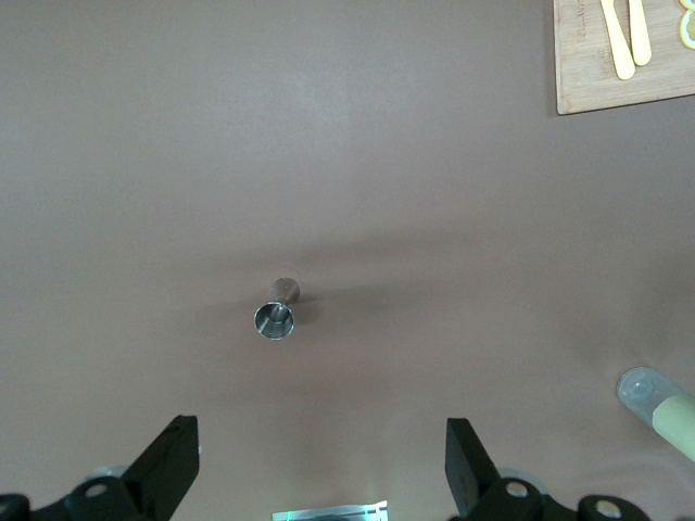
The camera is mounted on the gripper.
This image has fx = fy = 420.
1. Find the left/right offset of the metal jigger seen at (274, 317) relative to the tips of the gripper. A rough figure will do.
left 9 cm
2. How much farther forward along the gripper's axis is the metal jigger seen at (274, 317) than the fingertips? A rough figure will do.
about 35 cm
